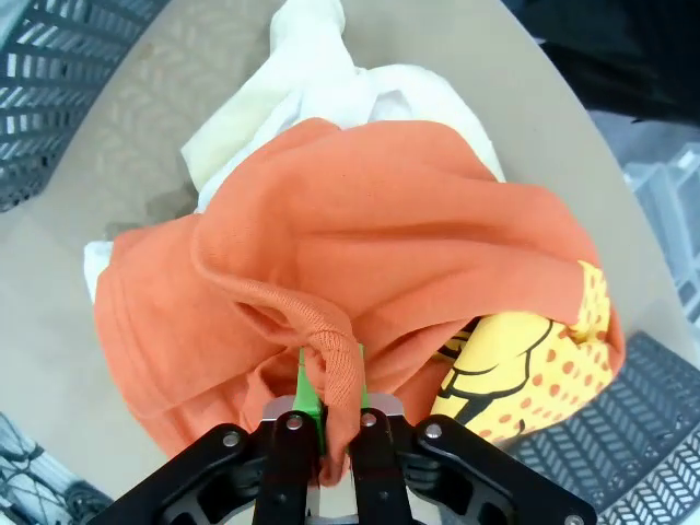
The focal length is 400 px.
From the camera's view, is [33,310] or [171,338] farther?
[33,310]

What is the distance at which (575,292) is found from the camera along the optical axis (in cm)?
14.7

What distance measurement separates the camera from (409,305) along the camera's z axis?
0.449 ft

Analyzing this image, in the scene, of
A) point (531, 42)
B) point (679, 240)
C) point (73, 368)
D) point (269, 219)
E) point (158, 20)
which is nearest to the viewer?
point (269, 219)

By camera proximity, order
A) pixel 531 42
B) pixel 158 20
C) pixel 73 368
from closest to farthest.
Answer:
pixel 158 20 < pixel 531 42 < pixel 73 368

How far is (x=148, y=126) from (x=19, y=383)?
0.30 metres

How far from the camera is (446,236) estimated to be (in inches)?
5.54

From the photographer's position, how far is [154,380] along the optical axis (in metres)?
0.15

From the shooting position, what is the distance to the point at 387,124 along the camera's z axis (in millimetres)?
135

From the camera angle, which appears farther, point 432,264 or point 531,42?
point 531,42

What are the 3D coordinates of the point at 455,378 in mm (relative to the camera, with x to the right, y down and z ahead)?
(41, 42, 149)

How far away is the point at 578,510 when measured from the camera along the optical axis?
0.06 meters

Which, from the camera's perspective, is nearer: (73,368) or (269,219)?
(269,219)

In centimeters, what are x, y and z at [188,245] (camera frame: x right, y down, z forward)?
(-6.4, -1.0, 14.7)

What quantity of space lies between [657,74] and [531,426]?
425 mm

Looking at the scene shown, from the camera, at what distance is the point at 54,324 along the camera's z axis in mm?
267

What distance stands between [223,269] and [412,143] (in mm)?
79

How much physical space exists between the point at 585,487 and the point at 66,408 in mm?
469

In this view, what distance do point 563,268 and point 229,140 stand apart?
0.18 meters

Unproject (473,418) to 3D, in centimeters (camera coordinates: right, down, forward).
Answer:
(5.1, 6.1, 15.4)

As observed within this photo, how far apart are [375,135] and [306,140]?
0.97 inches

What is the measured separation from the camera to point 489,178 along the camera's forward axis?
0.15 meters

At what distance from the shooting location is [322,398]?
11.1 cm
